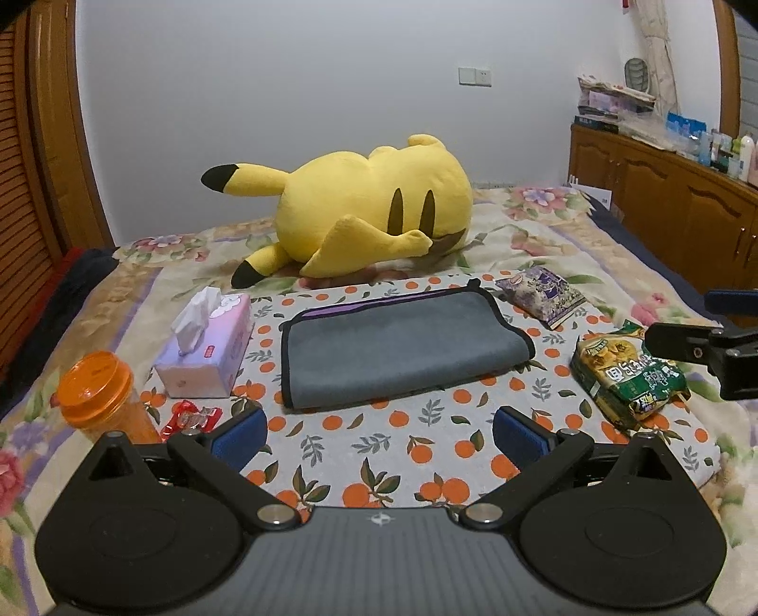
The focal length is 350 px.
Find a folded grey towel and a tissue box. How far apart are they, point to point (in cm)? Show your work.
Folded grey towel: pixel (403, 348), depth ≈ 43.2 cm
Tissue box: pixel (209, 348), depth ≈ 37.8 cm
Difference in the image plane ≈ 22.9 cm
Depth difference = 43.2 - 37.8 = 5.4 cm
Distance = √(difference in the image plane² + depth difference²) = √(22.9² + 5.4²) = 23.5 cm
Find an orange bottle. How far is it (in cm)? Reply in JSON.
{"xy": [97, 396], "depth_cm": 21.1}
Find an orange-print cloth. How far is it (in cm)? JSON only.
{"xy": [379, 446], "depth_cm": 33.6}
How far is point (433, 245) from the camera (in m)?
0.645
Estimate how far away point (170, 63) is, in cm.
105.9
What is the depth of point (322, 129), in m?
1.431
